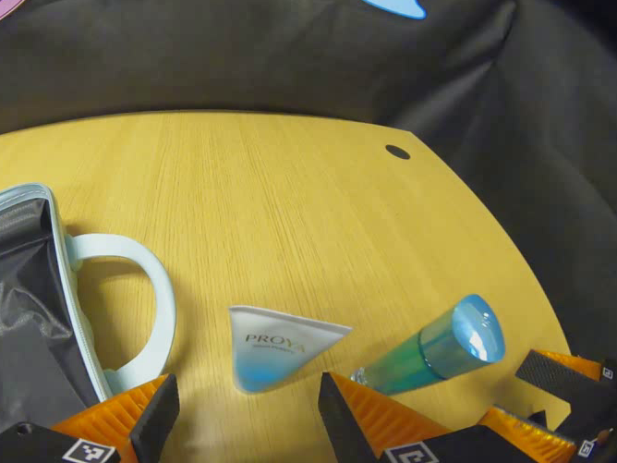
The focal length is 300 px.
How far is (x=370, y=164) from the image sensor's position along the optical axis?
493 mm

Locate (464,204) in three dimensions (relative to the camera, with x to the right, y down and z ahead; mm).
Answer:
(292, -63, 498)

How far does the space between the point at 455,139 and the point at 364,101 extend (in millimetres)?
322

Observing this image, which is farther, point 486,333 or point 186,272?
point 186,272

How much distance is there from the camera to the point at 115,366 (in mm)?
163

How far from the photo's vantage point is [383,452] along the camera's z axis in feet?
0.21

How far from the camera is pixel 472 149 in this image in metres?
0.74

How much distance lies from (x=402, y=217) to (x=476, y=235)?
15.3cm

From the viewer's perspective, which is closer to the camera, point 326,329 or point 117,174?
point 326,329

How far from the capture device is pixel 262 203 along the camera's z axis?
343mm

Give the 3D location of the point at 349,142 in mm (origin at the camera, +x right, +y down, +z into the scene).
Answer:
(83, -192, 543)

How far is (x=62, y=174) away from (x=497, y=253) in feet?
2.20

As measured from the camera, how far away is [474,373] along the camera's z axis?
0.25m

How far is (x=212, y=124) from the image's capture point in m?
0.47

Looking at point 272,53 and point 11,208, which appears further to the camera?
point 272,53

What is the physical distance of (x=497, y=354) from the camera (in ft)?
0.33

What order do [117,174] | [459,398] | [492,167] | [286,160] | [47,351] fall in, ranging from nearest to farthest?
[47,351]
[459,398]
[117,174]
[286,160]
[492,167]

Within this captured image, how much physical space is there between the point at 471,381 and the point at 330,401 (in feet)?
0.73

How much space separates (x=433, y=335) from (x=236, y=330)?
91 mm

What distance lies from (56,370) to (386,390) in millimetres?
233

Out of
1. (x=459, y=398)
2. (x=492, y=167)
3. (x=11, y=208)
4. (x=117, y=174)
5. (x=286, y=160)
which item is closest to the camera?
(x=11, y=208)

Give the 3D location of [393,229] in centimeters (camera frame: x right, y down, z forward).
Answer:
(11.1, -0.5, 37.4)

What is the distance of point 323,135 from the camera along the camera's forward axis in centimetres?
53.7
